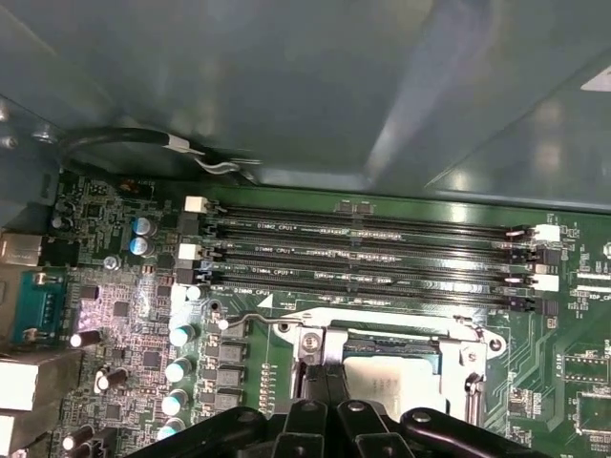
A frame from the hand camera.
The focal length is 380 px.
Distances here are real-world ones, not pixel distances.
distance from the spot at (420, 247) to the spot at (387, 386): 63 millimeters
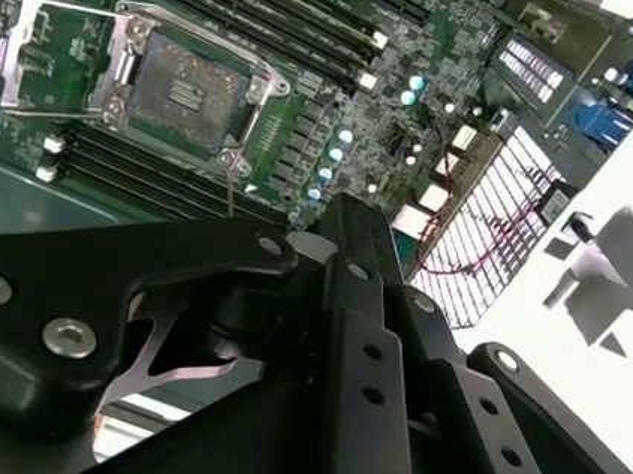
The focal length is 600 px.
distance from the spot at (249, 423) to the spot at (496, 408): 42 millimeters
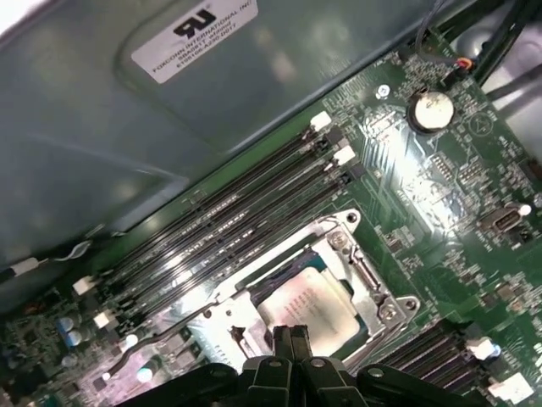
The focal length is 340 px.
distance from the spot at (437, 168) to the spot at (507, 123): 55 millimeters
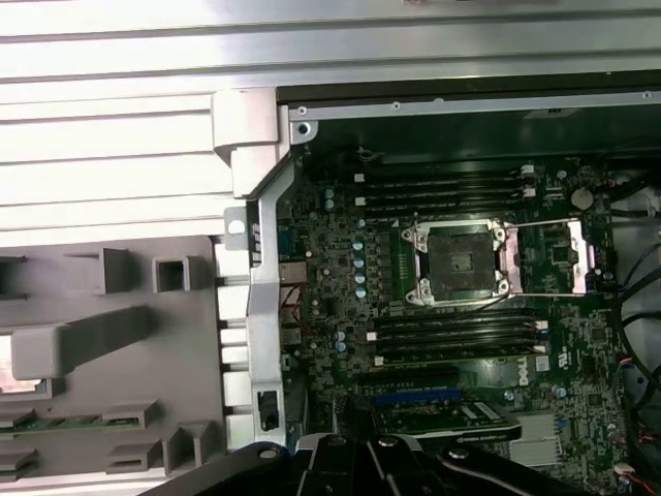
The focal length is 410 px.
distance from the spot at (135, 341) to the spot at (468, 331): 286 millimeters
